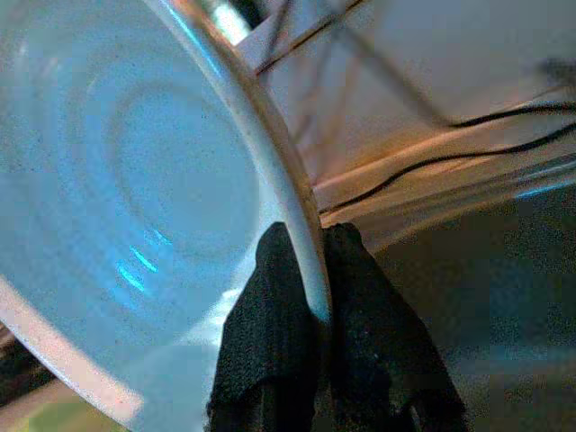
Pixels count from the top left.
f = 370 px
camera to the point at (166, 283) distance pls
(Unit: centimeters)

16.5 centimeters.

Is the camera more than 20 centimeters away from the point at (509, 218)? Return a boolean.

True

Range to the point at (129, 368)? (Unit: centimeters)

16.6 centimeters.

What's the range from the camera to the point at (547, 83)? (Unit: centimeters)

30.3 centimeters.

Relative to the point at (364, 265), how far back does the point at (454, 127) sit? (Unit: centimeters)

28.3 centimeters.

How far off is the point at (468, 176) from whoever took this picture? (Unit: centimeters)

34.1 centimeters.

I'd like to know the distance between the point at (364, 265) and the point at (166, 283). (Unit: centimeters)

12.0 centimeters.

